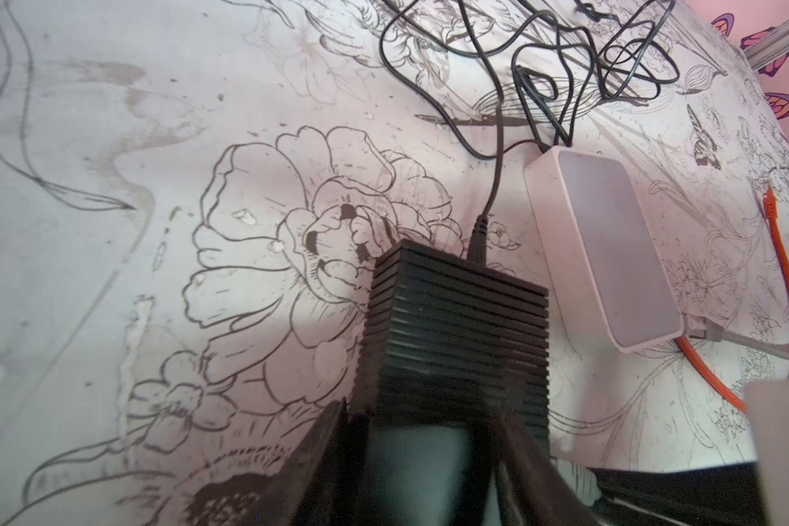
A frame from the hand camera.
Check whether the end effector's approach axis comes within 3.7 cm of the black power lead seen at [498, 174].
no
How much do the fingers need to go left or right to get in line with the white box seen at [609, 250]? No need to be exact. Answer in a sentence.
The left-right offset of the white box seen at [609, 250] with respect to the end effector is 10 cm right.
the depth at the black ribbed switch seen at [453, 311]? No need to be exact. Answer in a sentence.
The black ribbed switch seen at [453, 311] sits 10 cm from the camera.
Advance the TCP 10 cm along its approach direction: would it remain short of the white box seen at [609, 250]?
no
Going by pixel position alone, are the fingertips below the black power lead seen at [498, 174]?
Yes.
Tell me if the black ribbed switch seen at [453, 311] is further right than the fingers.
yes
